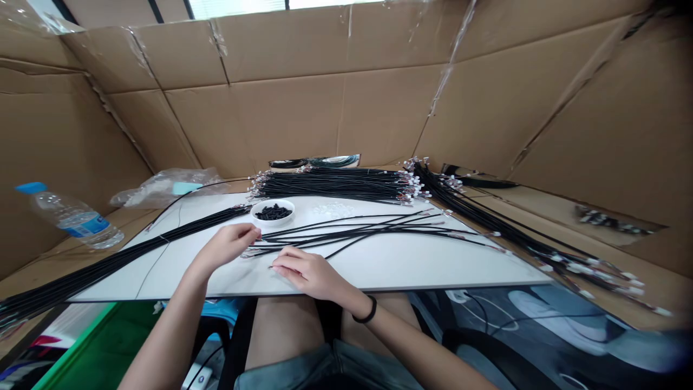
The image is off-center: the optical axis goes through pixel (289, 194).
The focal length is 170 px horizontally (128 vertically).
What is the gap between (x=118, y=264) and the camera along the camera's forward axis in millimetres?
364

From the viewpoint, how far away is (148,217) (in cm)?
52.8

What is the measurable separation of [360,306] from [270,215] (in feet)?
1.014

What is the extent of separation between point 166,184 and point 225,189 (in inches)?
10.54

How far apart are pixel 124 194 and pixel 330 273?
73.2 cm

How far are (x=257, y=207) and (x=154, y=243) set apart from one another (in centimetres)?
26.9

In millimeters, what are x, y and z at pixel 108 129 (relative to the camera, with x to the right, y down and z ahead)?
(-597, -285, 564)

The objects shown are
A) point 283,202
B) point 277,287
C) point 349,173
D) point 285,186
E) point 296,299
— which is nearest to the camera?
point 277,287

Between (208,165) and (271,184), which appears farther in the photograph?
(208,165)

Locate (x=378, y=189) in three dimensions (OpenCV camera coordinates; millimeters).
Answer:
(280, -19, 536)

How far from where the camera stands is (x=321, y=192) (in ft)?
1.898

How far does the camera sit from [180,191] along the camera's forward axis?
60.4 centimetres

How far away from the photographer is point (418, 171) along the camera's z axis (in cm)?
58.5

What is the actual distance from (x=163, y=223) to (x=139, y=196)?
0.757 ft

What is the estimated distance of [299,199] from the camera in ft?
1.815

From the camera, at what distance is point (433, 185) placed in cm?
52.7

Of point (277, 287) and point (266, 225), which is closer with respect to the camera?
point (277, 287)

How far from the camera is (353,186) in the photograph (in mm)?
561

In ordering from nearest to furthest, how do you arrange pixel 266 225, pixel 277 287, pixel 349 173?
pixel 277 287, pixel 266 225, pixel 349 173

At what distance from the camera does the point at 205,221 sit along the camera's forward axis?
46.5 centimetres

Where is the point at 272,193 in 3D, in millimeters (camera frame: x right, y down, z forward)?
(-56, -3, 604)

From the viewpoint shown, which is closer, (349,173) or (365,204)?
(365,204)

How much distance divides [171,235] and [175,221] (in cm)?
9.9
